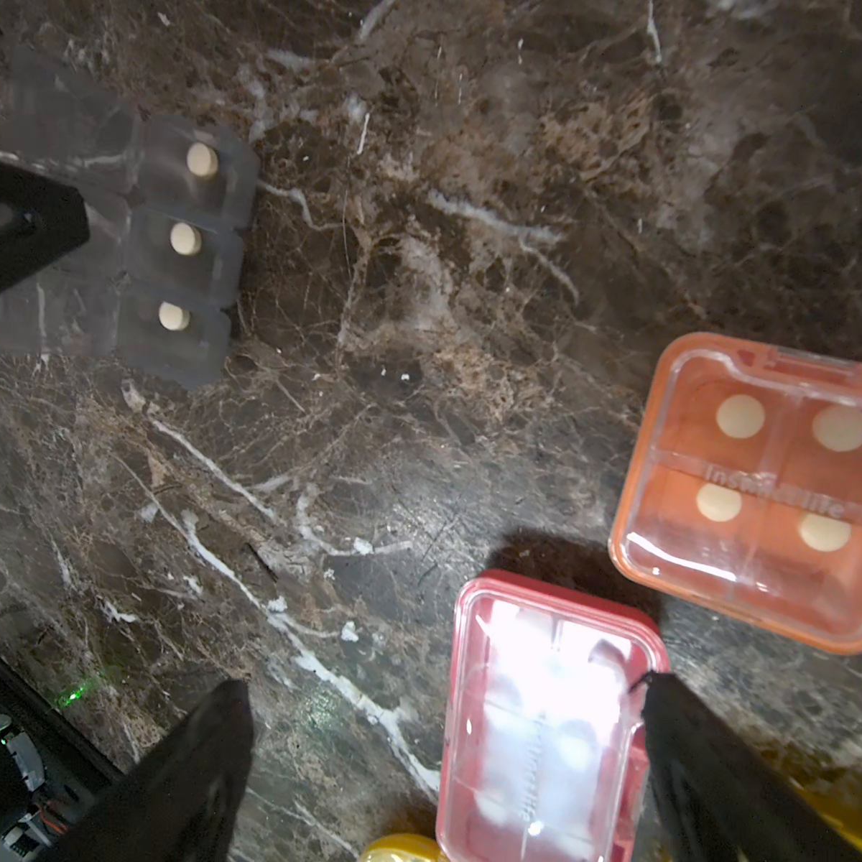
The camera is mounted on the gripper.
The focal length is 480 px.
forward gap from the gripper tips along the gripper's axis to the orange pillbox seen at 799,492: 0.045 meters
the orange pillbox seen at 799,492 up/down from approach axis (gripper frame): 0.016 meters up
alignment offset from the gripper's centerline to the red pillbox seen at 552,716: 0.034 meters right; 0.064 meters down
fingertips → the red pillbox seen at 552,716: 0.084 meters
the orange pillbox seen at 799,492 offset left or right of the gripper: 0.092 meters right
